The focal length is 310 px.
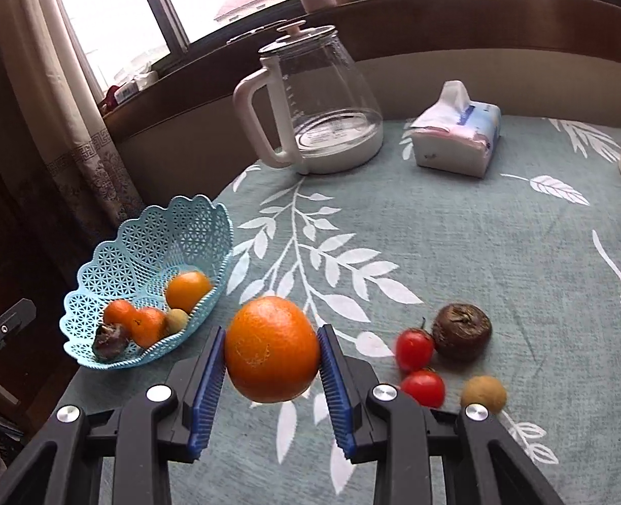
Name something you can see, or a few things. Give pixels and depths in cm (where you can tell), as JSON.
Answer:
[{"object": "dark wrinkled fruit", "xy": [462, 332], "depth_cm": 17.8}, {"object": "small brown fruit", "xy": [484, 394], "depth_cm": 14.3}, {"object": "light blue lattice basket", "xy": [153, 244], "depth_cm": 35.2}, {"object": "tissue pack", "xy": [457, 132], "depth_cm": 30.8}, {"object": "glass kettle", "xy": [315, 107]}]

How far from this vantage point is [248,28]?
1.976ft

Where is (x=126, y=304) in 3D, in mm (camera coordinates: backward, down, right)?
(-272, 53, -184)

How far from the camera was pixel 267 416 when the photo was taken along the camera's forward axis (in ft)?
0.636

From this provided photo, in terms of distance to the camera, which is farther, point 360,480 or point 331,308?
point 331,308

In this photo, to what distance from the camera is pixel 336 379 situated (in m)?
0.089

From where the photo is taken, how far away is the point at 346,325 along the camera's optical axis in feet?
0.769

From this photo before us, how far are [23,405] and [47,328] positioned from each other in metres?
0.534

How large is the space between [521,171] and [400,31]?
33.5cm

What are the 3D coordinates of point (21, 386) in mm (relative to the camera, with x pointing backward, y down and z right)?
(-1070, 781, -1608)

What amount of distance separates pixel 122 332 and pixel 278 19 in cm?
70.8

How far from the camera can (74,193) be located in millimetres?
851

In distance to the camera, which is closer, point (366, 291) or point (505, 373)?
point (505, 373)

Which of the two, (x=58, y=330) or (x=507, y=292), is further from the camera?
(x=58, y=330)

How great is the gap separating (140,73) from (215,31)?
0.280m

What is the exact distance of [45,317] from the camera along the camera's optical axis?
48.73 inches

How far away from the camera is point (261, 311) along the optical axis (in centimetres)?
11.2

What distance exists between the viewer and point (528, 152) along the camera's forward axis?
31.9 cm
